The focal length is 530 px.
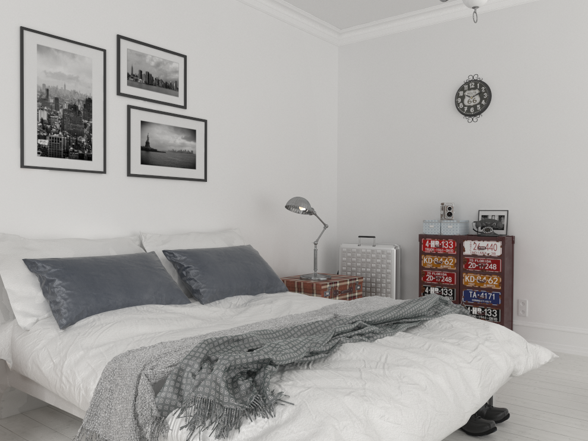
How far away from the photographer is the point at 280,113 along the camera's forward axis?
192 inches

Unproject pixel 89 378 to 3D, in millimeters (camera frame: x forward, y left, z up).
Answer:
(2145, 835, -647)

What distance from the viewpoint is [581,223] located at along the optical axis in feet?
13.8

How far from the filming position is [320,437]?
1506mm

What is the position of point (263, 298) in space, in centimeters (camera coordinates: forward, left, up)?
(353, 21, -52)

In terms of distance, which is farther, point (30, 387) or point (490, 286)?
point (490, 286)

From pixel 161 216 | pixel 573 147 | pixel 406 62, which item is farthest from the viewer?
pixel 406 62

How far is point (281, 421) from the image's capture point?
5.30 ft

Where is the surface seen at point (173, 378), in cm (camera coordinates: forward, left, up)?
(184, 42, -55)

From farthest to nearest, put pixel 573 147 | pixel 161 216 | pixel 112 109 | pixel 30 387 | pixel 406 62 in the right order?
pixel 406 62
pixel 573 147
pixel 161 216
pixel 112 109
pixel 30 387

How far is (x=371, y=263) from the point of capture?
199 inches

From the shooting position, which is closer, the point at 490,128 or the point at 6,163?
the point at 6,163

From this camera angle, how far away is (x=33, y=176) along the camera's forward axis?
309cm

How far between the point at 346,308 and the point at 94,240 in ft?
5.10

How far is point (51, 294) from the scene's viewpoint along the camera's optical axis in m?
2.65

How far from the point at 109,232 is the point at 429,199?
9.63ft

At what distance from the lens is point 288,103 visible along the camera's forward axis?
4968 mm

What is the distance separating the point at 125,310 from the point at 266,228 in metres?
2.13

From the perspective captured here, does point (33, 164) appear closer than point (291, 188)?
Yes

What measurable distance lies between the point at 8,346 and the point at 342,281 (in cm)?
256

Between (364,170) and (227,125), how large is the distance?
170cm

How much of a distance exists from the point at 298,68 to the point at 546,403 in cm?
352

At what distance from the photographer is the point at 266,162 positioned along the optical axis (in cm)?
472
